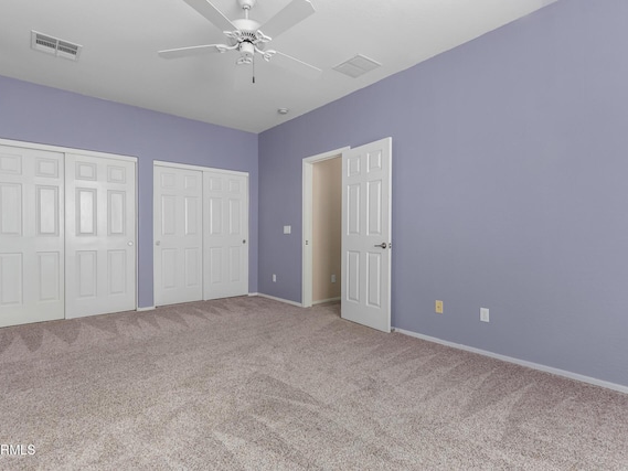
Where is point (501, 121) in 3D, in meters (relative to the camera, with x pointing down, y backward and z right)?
(-0.94, -2.80, 1.55)

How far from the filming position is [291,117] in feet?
16.1

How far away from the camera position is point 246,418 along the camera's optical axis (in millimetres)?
1884

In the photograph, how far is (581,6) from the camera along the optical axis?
2.39 meters

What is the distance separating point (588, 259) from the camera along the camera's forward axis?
7.75ft

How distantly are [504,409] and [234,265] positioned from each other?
4.21 m

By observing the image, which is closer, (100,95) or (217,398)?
(217,398)

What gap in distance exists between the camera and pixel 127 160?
4.41 meters

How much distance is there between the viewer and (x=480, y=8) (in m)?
2.53

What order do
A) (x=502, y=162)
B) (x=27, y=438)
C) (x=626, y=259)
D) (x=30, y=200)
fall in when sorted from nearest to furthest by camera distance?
(x=27, y=438) < (x=626, y=259) < (x=502, y=162) < (x=30, y=200)

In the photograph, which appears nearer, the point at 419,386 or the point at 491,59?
the point at 419,386

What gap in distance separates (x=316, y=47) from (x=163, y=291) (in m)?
3.69

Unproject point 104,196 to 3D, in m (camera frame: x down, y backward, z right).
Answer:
(-0.49, -4.27, -2.68)

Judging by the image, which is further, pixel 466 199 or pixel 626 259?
pixel 466 199

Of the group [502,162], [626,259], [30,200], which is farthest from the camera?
[30,200]

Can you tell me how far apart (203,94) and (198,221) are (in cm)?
184

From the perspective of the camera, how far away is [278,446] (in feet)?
5.40

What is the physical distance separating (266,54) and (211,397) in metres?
2.40

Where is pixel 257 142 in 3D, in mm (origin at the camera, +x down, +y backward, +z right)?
(-1565, -5680, -953)

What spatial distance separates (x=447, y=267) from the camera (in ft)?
10.4

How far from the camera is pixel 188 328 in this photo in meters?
3.70

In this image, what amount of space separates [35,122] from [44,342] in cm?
244

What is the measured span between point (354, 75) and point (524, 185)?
200 centimetres
